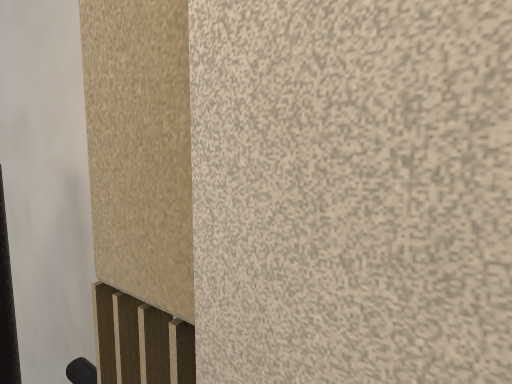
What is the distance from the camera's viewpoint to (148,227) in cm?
37.4

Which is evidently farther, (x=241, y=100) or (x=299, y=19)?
(x=241, y=100)

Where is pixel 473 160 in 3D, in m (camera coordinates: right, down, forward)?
(0.135, -0.020, 0.147)

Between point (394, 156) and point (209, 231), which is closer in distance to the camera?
point (394, 156)

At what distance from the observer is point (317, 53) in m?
0.191

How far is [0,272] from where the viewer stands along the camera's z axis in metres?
0.638

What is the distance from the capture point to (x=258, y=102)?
0.222m

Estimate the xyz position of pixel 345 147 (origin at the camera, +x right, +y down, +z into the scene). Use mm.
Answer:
(70, -35, 185)

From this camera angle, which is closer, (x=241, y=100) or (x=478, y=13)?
(x=478, y=13)

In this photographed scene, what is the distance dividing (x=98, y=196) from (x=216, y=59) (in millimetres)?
358

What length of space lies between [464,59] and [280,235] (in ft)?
0.582

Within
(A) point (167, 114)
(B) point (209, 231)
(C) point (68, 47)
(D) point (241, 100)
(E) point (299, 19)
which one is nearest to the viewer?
(E) point (299, 19)

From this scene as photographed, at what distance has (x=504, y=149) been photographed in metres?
0.139

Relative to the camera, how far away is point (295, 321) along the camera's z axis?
8.63 inches

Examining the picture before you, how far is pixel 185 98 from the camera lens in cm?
31.1

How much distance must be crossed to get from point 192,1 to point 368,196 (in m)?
0.268

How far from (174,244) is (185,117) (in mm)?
179

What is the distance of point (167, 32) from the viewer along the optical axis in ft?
1.047

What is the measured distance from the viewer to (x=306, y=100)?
19.8 centimetres

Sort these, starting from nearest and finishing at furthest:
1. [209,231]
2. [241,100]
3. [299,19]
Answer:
[299,19] → [241,100] → [209,231]

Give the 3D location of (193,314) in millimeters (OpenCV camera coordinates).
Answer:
(-88, 173, 335)

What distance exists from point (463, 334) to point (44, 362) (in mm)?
1566

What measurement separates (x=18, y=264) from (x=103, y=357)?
1053 millimetres
